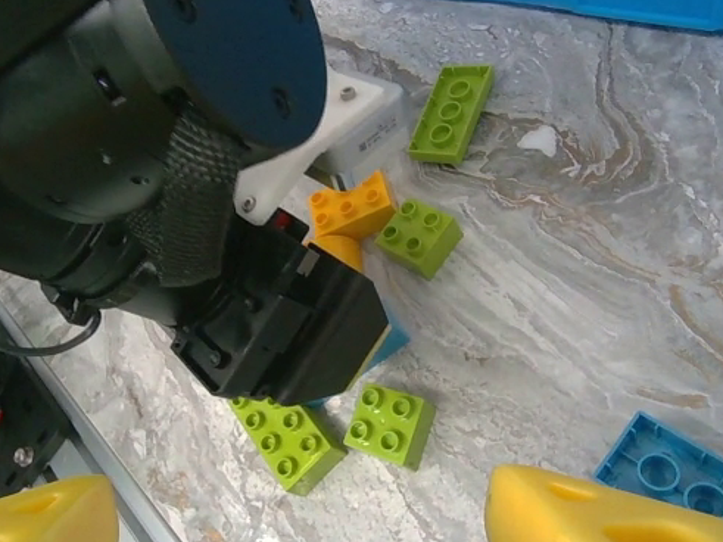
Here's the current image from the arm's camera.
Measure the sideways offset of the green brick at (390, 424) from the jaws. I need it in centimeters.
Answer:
Right by 4.4 cm.
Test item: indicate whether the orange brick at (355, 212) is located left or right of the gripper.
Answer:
Right.
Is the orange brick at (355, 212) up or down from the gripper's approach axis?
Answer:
Down.
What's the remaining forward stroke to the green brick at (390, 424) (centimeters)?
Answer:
14.2 cm.
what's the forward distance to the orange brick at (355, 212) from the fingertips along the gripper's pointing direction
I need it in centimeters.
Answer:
24.2 cm.
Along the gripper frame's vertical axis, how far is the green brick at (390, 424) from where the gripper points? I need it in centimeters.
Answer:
Down by 10.2 cm.
